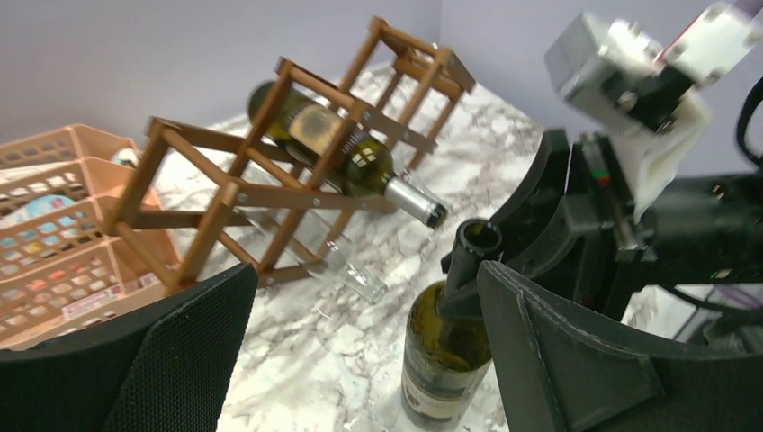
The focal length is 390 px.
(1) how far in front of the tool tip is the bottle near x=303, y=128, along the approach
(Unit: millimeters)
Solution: 293
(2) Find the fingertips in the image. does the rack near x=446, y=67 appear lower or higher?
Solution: higher
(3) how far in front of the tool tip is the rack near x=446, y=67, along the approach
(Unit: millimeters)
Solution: 386
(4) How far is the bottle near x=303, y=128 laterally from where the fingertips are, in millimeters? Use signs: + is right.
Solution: -85
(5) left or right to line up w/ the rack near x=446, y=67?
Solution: right
